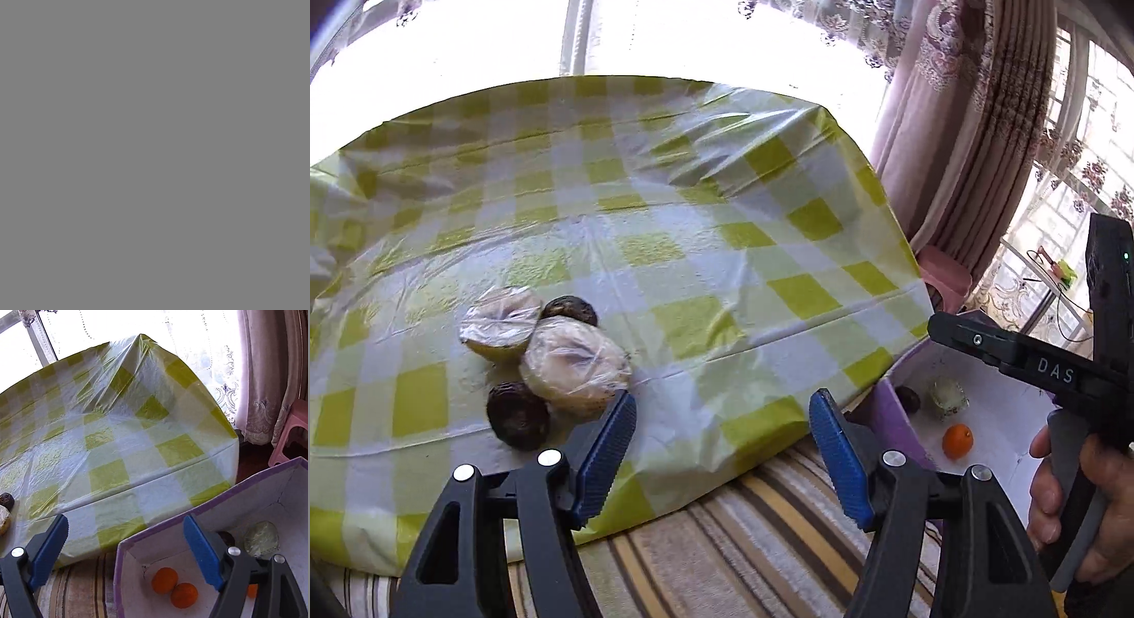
3D dist the point at [129, 574] to the point at [229, 513] ... 15.7 cm
viewer distance to the point at [181, 565] ... 23.8 cm
estimated 3D distance, the point at [213, 597] to the point at [181, 565] ... 7.5 cm
the point at [229, 513] range from camera ... 22.8 cm
distance between the point at [235, 351] and the point at [47, 490] ... 104.6 cm
